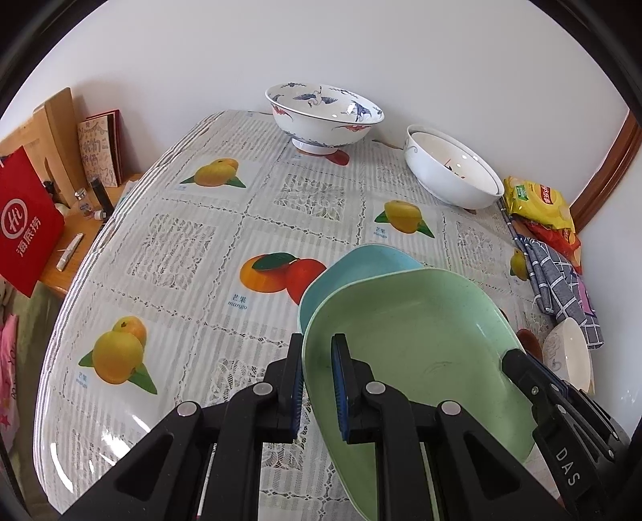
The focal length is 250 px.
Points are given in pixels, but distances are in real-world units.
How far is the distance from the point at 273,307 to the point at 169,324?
3.64 inches

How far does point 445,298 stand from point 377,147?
0.358 metres

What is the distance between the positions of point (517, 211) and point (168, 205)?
0.588 metres

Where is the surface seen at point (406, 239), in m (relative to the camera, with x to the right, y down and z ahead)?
(0.107, -0.048, 0.280)

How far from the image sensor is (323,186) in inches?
11.82

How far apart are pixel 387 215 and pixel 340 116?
0.229m

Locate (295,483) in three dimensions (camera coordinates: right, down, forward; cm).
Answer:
(-1.6, 14.9, 13.4)

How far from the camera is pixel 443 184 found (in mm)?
299

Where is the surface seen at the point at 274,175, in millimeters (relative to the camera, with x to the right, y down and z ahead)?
(-55, -133, 294)

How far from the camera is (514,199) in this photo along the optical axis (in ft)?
1.163

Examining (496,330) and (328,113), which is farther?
(328,113)

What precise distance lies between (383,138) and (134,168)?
2.115 feet

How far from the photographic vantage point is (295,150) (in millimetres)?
338

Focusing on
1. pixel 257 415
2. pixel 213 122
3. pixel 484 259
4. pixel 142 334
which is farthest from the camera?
pixel 213 122

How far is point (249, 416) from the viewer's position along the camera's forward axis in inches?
2.48

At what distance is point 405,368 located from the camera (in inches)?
5.21

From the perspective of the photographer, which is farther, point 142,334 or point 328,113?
point 328,113

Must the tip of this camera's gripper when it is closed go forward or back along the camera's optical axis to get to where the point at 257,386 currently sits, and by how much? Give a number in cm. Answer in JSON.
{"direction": "back", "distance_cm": 5.3}

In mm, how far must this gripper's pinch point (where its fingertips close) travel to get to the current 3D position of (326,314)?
21

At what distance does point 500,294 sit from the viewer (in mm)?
270

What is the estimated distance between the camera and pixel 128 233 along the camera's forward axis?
0.210 metres

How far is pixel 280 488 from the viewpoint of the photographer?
13.0 cm

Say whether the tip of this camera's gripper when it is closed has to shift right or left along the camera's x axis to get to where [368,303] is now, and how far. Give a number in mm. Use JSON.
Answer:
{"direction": "right", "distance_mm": 29}

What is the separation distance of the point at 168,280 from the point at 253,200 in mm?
128

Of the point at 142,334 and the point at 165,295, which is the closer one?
the point at 142,334

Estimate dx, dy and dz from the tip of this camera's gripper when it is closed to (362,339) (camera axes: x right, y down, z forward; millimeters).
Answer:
(26, 0, 7)

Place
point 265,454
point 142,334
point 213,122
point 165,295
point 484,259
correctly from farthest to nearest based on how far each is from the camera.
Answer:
point 213,122
point 484,259
point 165,295
point 142,334
point 265,454
